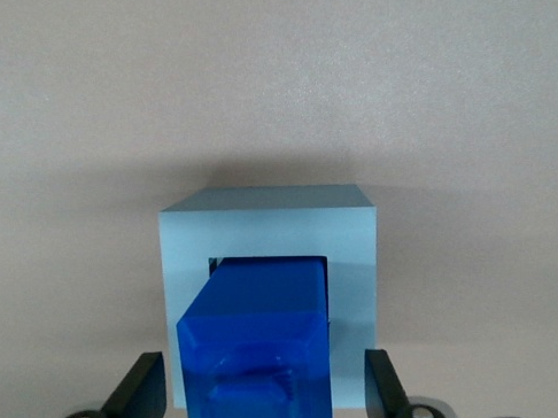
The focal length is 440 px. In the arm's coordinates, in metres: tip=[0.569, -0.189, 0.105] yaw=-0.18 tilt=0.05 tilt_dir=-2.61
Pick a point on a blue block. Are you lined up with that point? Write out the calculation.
Blue block: at (253, 332)
Where the gripper would land: (267, 355)
Error right in the image: about -0.001 m
Error up in the image: about 0.019 m
Image right, in the arm's axes = (cos(yaw), sin(yaw)) = (cos(-0.18), sin(-0.18)) = (0.984, -0.179)
Image up, in the arm's axes = (-sin(yaw), cos(yaw)) = (0.179, 0.984)
Move = error right * image right + error up * image up = -0.001 * (0.984, -0.179) + 0.019 * (0.179, 0.984) = (0.002, 0.019) m
Target = tip + move = (0.569, -0.189) + (0.002, 0.019) = (0.571, -0.170) m
Distance to move = sqrt(0.002^2 + 0.019^2) = 0.019 m
Lined up (within 0.02 m)? 0.019 < 0.02, so yes
